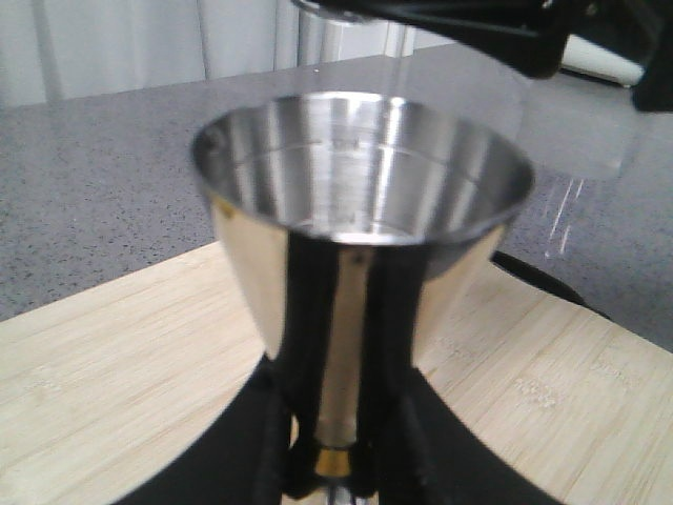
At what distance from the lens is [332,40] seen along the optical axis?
794 millimetres

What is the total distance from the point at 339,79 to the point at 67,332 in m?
0.565

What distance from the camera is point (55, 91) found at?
0.544 metres

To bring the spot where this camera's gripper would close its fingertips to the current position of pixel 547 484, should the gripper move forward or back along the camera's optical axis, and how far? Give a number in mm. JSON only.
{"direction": "forward", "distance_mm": 85}

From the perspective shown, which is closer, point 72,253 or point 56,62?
point 72,253

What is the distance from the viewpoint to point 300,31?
2.443 feet

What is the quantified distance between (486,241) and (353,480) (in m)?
0.047

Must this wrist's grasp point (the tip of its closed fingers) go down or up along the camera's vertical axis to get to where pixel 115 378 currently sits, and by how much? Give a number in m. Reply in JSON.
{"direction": "down", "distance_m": 0.029}

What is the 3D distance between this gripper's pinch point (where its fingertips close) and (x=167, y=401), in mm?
126

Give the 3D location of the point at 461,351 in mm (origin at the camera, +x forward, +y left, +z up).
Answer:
(258, -61, -60)

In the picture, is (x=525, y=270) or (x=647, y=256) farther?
(x=647, y=256)

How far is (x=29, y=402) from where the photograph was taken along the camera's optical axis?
0.205 metres

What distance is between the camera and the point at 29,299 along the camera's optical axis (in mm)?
280

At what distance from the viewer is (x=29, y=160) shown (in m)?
0.412

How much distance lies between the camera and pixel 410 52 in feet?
2.979

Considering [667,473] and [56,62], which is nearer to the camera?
[667,473]

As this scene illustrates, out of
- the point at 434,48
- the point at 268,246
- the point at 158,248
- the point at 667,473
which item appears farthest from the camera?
the point at 434,48

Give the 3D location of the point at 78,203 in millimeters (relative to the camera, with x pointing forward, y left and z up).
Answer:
(367, 182, 19)

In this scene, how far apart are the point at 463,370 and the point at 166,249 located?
19.7cm

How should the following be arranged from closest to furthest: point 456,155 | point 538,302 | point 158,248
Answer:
point 456,155 < point 538,302 < point 158,248

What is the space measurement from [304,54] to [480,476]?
0.759 meters

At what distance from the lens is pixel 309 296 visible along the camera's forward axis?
2.61 inches

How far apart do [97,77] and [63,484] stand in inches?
19.29

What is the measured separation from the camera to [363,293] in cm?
6.4

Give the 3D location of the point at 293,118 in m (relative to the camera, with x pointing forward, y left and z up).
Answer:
(0.109, 0.009, 0.024)

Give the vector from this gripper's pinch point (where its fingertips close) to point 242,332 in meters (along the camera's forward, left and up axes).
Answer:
(0.136, 0.046, -0.016)

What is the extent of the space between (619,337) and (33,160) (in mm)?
429
